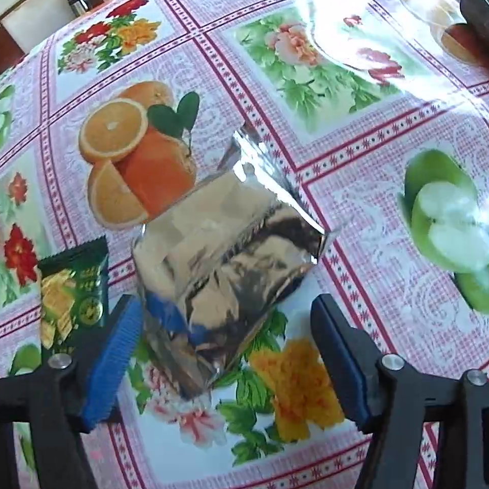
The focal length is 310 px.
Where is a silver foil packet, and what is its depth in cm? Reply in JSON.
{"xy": [228, 253], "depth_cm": 11.6}
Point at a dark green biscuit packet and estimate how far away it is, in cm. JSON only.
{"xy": [74, 293], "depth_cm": 14.7}
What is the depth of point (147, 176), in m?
0.155
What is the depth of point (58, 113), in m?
0.188
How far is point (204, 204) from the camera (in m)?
0.124
